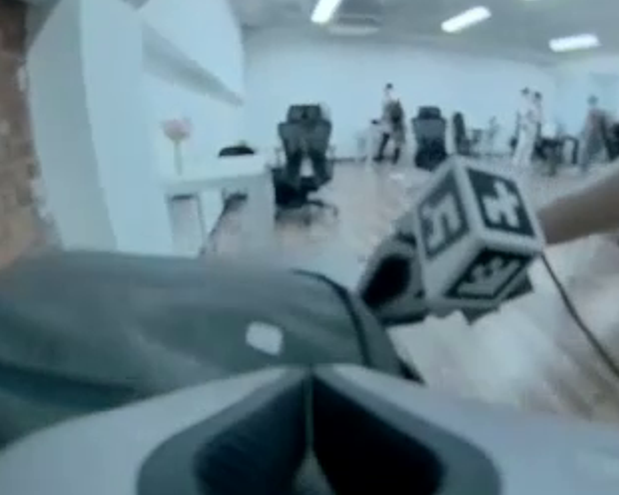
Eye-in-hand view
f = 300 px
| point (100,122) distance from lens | 69 cm |
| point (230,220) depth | 304 cm |
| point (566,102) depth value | 452 cm |
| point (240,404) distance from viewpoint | 8 cm |
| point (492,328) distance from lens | 140 cm |
